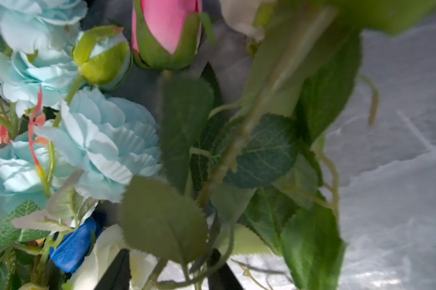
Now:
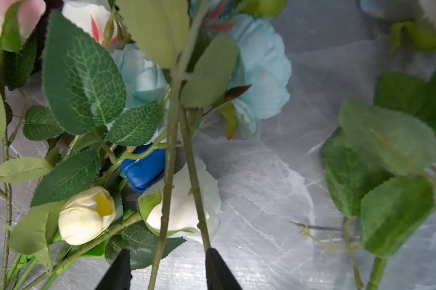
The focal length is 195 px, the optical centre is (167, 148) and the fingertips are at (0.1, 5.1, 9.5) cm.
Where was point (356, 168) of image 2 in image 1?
[272, 197]
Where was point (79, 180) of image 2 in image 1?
out of view
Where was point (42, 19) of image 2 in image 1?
out of view
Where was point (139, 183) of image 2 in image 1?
[69, 267]
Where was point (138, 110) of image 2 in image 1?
[10, 217]
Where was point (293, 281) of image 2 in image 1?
out of view
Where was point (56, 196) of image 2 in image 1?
out of view
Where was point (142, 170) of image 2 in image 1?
[68, 253]
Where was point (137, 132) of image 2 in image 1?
[28, 231]
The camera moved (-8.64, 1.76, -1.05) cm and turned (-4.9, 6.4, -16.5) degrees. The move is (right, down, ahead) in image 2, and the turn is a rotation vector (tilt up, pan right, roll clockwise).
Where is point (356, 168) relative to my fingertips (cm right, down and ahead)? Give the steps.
Match in image 1: (272, 197)
Lens distortion: small
Without the rotation = (272, 197) rotated by (4.9, -6.4, 16.5) degrees = (229, 201)
Parallax in x = 229 − 356 = -127 px
Pixels from centre = 229 − 167 = 62 px
Depth = (focal length × move right − pixels from centre × move ahead) / parallax = (195 × (-8.64) − 62 × (-1.05)) / (-127) = (-1684.8 − (-65.1)) / (-127) = -1619.7 / (-127) = 12.8 cm
Right of the camera = (x − centre x) × depth / focal length = (356 − 167) × 12.8 / 195 = 12.4 cm
Down from the camera = (y − centre y) × depth / focal length = (168 − 148) × 12.8 / 195 = 1.3 cm
Offset = (right, down, depth) − fingertips = (12.4, 1.3, 12.8) − (0.1, 5.1, 9.5) = (12.3, -3.8, 3.3) cm
If I closed now, would that point be between the fingertips? no
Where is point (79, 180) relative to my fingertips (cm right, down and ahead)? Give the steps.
Match in image 1: out of view, so can't triangulate
Estimated depth ≈ 11.7 cm
Right of the camera = (x − centre x) × depth / focal length = (79 − 167) × 11.7 / 195 = -5.3 cm
Down from the camera = (y − centre y) × depth / focal length = (180 − 148) × 11.7 / 195 = 1.9 cm
Offset = (right, down, depth) − fingertips = (-5.3, 1.9, 11.7) − (0.1, 5.1, 9.5) = (-5.4, -3.2, 2.2) cm
If I closed now, would that point be between the fingertips? no
